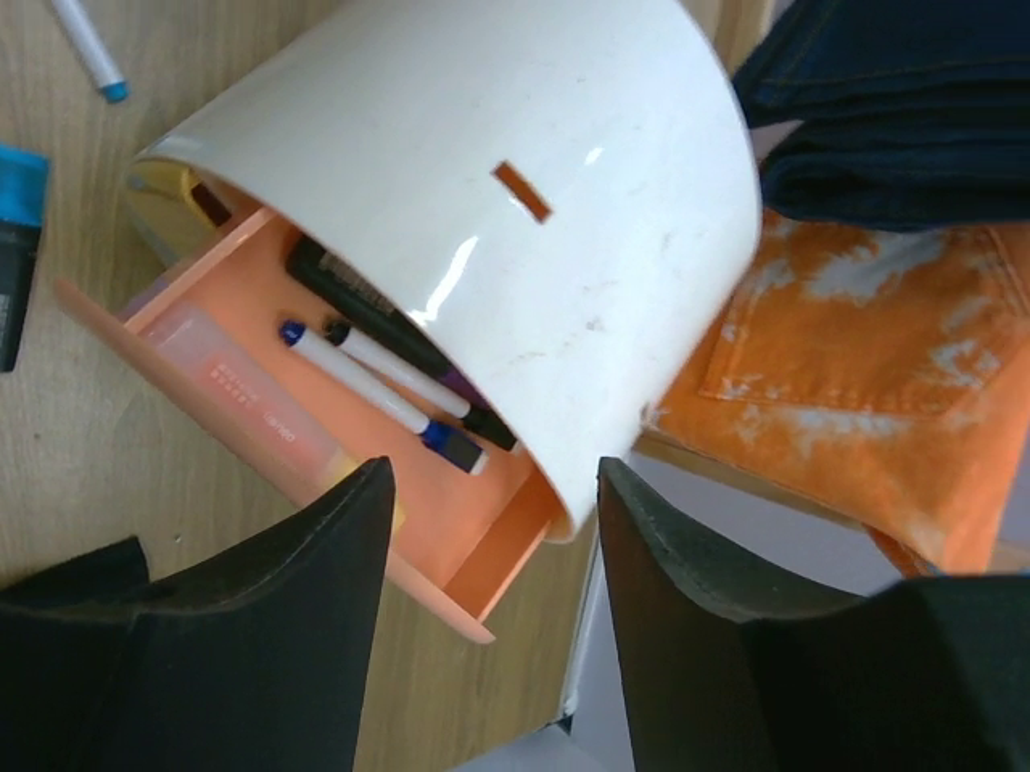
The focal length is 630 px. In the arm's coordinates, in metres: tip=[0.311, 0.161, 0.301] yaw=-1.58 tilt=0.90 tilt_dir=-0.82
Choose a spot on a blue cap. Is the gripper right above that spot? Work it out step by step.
Blue cap: at (26, 164)
Going straight down, the gripper lands at: (301, 381)
Gap right in the picture ≈ -0.049 m
Gap up in the picture ≈ 0.079 m
Picture right, in the arm's axes = (cos(yaw), sin(yaw)) = (cos(-1.58), sin(-1.58)) = (-0.009, -1.000)
Picture up, in the arm's axes = (-sin(yaw), cos(yaw)) = (1.000, -0.009)
Move = gap right × picture right + gap up × picture up = -0.049 × (-0.009, -1.000) + 0.079 × (1.000, -0.009) = (0.079, 0.048) m
New position = tip + move = (0.311, 0.161) + (0.079, 0.048) = (0.390, 0.209) m
Length of the move = √(0.079² + 0.048²) = 0.092 m
Lined up (within 0.02 m)? 0.092 ≥ 0.02, so no
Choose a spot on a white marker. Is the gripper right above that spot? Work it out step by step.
White marker: at (351, 341)
Going straight down, the gripper lands at: (301, 381)
Gap right in the picture ≈ 0.018 m
Gap up in the picture ≈ 0.012 m
Picture right, in the arm's axes = (cos(yaw), sin(yaw)) = (cos(-1.58), sin(-1.58)) = (-0.009, -1.000)
Picture up, in the arm's axes = (-sin(yaw), cos(yaw)) = (1.000, -0.009)
Move = gap right × picture right + gap up × picture up = 0.018 × (-0.009, -1.000) + 0.012 × (1.000, -0.009) = (0.012, -0.018) m
New position = tip + move = (0.311, 0.161) + (0.012, -0.018) = (0.323, 0.143) m
Length of the move = √(0.012² + (-0.018)²) = 0.022 m
Lined up (within 0.02 m)? 0.022 ≥ 0.02, so no
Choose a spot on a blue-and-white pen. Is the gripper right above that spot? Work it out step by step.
Blue-and-white pen: at (441, 438)
Going straight down, the gripper lands at: (301, 381)
Gap right in the picture ≈ 0.055 m
Gap up in the picture ≈ -0.035 m
Picture right, in the arm's axes = (cos(yaw), sin(yaw)) = (cos(-1.58), sin(-1.58)) = (-0.009, -1.000)
Picture up, in the arm's axes = (-sin(yaw), cos(yaw)) = (1.000, -0.009)
Move = gap right × picture right + gap up × picture up = 0.055 × (-0.009, -1.000) + (-0.035) × (1.000, -0.009) = (-0.035, -0.055) m
New position = tip + move = (0.311, 0.161) + (-0.035, -0.055) = (0.276, 0.106) m
Length of the move = √((-0.035)² + (-0.055)²) = 0.065 m
Lined up (within 0.02 m)? 0.065 ≥ 0.02, so no
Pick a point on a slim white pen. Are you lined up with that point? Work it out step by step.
Slim white pen: at (81, 31)
Going straight down, the gripper lands at: (301, 381)
Gap right in the picture ≈ -0.015 m
Gap up in the picture ≈ 0.139 m
Picture right, in the arm's axes = (cos(yaw), sin(yaw)) = (cos(-1.58), sin(-1.58)) = (-0.009, -1.000)
Picture up, in the arm's axes = (-sin(yaw), cos(yaw)) = (1.000, -0.009)
Move = gap right × picture right + gap up × picture up = -0.015 × (-0.009, -1.000) + 0.139 × (1.000, -0.009) = (0.139, 0.014) m
New position = tip + move = (0.311, 0.161) + (0.139, 0.014) = (0.450, 0.175) m
Length of the move = √(0.139² + 0.014²) = 0.140 m
Lined up (within 0.02 m)? 0.140 ≥ 0.02, so no
